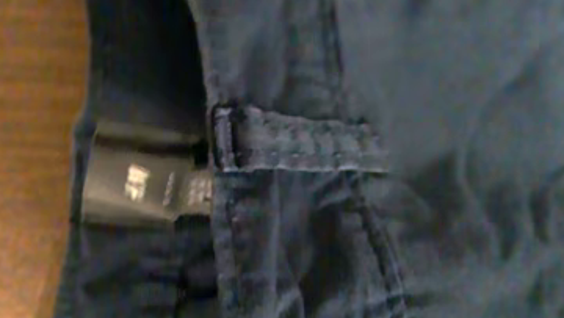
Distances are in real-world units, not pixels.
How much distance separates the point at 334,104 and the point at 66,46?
0.291ft

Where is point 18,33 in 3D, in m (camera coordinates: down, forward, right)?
(-0.037, 0.147, -0.078)

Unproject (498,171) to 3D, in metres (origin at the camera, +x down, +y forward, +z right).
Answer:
(0.005, 0.208, 0.085)

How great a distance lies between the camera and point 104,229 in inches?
5.97

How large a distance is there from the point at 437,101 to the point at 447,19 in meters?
0.030

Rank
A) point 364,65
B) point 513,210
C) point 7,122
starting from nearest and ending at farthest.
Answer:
1. point 7,122
2. point 364,65
3. point 513,210

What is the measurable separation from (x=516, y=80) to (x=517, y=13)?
0.026 metres

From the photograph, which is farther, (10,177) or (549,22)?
(549,22)

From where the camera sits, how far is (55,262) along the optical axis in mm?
153

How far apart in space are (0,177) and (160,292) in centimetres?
5.9

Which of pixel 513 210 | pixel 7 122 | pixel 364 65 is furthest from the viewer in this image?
pixel 513 210

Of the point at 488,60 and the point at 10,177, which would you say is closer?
the point at 10,177

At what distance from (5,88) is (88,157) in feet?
0.102

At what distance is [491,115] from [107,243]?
0.502ft

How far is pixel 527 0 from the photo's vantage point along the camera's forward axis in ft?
0.695

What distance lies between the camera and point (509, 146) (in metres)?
0.211

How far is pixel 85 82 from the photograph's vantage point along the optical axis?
0.509 feet

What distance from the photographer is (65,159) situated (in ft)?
0.503

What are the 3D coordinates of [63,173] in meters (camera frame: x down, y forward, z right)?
(0.004, 0.153, -0.068)

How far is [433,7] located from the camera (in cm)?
19.6

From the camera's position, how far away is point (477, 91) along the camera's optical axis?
0.206 m

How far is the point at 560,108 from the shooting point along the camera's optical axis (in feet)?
0.726

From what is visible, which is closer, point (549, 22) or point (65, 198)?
point (65, 198)
